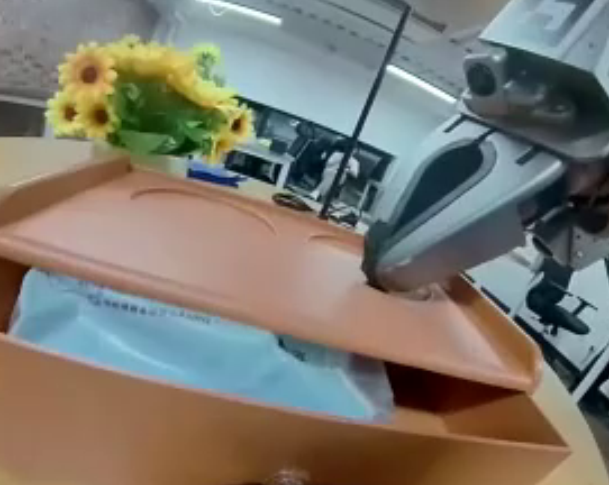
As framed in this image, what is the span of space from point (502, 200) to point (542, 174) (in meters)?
0.021

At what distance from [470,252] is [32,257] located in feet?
0.574

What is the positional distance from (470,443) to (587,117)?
144 mm

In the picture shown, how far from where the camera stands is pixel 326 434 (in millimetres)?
96

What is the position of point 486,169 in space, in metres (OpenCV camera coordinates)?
(0.082, -0.036, 0.147)

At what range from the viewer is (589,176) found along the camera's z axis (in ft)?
0.413

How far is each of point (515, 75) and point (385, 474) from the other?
0.188m

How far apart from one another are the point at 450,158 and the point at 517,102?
0.043 m

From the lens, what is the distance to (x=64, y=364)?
8.3cm

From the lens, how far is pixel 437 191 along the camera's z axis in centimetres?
17.6

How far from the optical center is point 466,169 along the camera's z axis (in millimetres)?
172

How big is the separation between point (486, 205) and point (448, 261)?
0.101 feet

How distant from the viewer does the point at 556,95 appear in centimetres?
13.3

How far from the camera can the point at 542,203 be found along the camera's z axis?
136 millimetres

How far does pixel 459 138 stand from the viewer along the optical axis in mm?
169

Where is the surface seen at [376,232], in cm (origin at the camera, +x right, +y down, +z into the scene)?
(3.6, -0.6, 16.9)

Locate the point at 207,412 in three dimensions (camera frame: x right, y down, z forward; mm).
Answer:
(-29, 50, 91)

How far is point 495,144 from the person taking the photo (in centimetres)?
15.1
